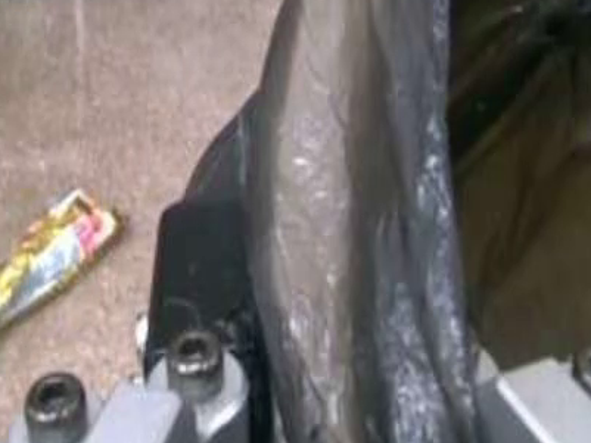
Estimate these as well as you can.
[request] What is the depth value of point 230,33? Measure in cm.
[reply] 92.1 cm
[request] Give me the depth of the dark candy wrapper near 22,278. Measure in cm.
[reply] 62.5 cm
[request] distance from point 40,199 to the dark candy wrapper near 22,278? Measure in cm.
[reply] 11.4 cm
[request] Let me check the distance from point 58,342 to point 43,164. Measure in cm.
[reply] 18.4 cm
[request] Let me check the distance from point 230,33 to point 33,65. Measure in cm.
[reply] 24.9 cm
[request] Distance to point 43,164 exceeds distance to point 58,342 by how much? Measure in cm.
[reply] 12.1 cm
